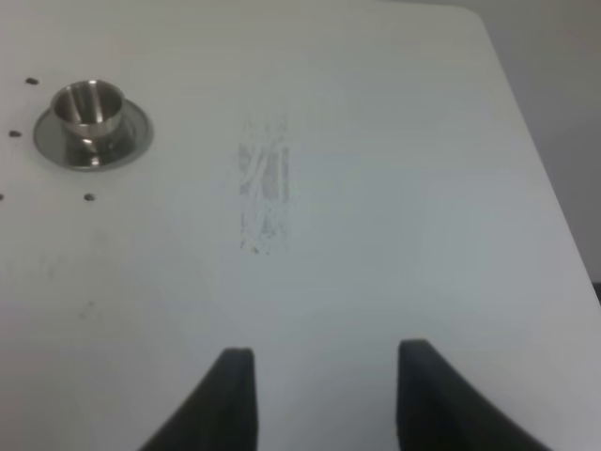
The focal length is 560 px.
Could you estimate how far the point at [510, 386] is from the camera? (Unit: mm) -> 383 millimeters
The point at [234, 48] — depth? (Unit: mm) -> 608 millimeters
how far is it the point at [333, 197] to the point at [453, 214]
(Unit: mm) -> 102 millimeters
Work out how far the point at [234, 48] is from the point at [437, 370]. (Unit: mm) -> 559 millimeters
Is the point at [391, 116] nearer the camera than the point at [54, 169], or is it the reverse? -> the point at [54, 169]
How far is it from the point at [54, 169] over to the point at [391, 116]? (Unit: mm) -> 310 millimeters
